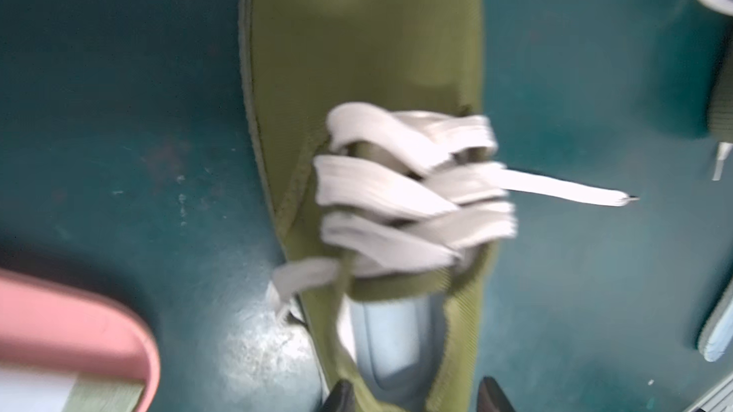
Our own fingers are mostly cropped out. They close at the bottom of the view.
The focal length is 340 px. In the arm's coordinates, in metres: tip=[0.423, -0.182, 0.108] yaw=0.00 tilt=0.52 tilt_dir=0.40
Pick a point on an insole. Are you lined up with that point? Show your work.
Insole: at (400, 353)
Where the gripper would land: (330, 274)
Offset right in the image ≈ 0.030 m
Offset up in the image ≈ -0.044 m
Image right, in the arm's axes = (cos(yaw), sin(yaw)) = (cos(0.00), sin(0.00)) = (1.000, 0.000)
Image up, in the arm's axes = (-sin(yaw), cos(yaw)) = (0.000, 1.000)
Move = offset right × image right + offset up × image up = 0.030 × (1.000, 0.000) + (-0.044) × (0.000, 1.000) = (0.030, -0.044) m
Goal = tip + move = (0.423, -0.182) + (0.030, -0.044) = (0.453, -0.226) m
Distance to move = √(0.030² + (-0.044)²) = 0.053 m
Lined up (within 0.02 m)? 0.053 ≥ 0.02, so no
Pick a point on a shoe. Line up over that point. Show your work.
Shoe: at (360, 0)
Where the gripper would land: (330, 274)
Offset right in the image ≈ 0.006 m
Offset up in the image ≈ 0.107 m
Image right, in the arm's axes = (cos(yaw), sin(yaw)) = (cos(0.00), sin(0.00)) = (1.000, 0.000)
Image up, in the arm's axes = (-sin(yaw), cos(yaw)) = (0.000, 1.000)
Move = offset right × image right + offset up × image up = 0.006 × (1.000, 0.000) + 0.107 × (0.000, 1.000) = (0.006, 0.107) m
Goal = tip + move = (0.423, -0.182) + (0.006, 0.107) = (0.429, -0.075) m
Distance to move = √(0.006² + 0.107²) = 0.107 m
Lined up before the move (within 0.02 m)? 0.107 ≥ 0.02, so no
